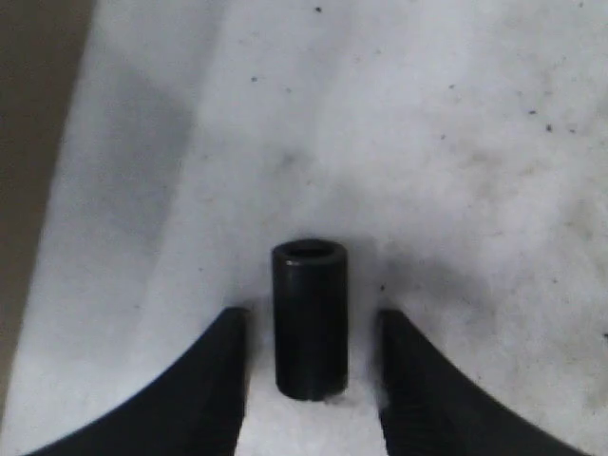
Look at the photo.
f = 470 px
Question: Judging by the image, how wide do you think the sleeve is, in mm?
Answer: 18 millimeters

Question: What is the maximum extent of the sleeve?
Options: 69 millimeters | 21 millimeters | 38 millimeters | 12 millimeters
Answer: 38 millimeters

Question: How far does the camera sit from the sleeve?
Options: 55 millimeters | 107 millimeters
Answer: 107 millimeters

